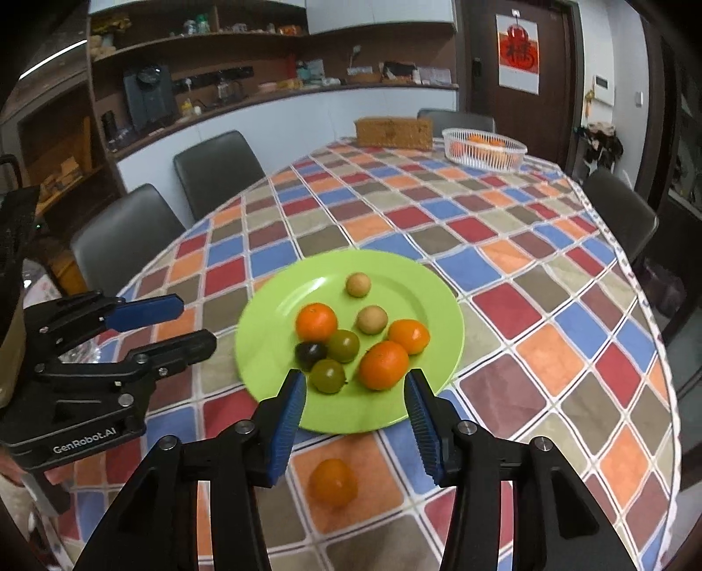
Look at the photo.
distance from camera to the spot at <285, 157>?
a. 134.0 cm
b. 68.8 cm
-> a.
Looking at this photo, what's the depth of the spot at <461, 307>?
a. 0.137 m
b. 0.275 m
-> b.
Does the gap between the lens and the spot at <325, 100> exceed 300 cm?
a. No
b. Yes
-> a.
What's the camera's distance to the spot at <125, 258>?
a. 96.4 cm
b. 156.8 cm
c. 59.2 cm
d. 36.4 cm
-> c.
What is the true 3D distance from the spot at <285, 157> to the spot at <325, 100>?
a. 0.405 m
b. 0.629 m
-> b.
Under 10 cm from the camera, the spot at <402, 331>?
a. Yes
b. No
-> b.
